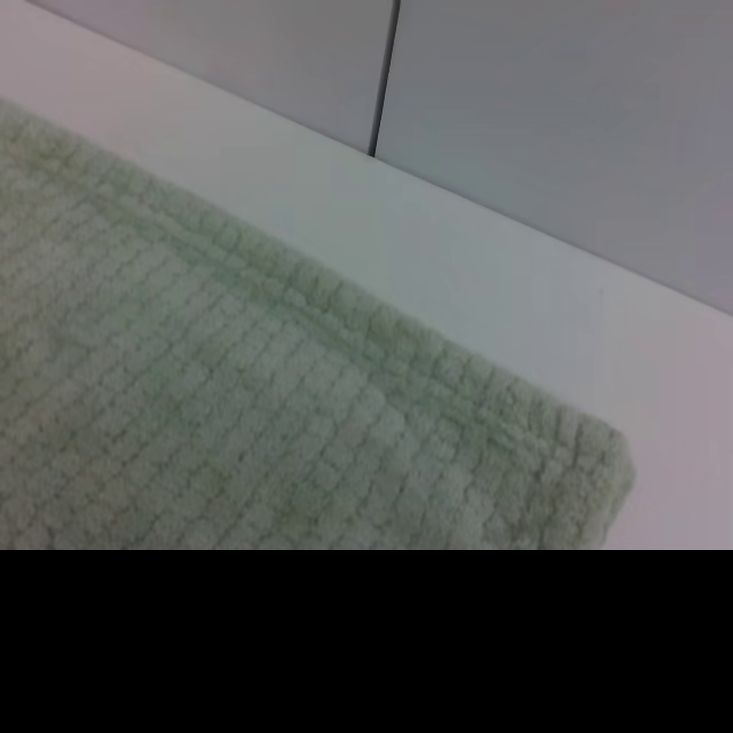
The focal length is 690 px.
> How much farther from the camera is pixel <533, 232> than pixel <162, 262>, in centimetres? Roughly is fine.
5
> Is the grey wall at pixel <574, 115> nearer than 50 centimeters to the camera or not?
Yes
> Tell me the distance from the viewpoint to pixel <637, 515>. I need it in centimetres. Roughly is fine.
22
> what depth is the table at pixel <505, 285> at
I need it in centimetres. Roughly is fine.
28
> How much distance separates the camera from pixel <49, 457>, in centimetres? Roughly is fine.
20
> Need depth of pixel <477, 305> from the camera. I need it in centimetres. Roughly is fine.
27
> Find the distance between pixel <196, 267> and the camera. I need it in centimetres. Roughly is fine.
26
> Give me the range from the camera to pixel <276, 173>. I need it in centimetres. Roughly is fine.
31
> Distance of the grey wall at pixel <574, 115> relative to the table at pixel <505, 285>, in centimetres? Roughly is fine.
7
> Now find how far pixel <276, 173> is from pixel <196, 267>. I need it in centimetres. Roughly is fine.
7
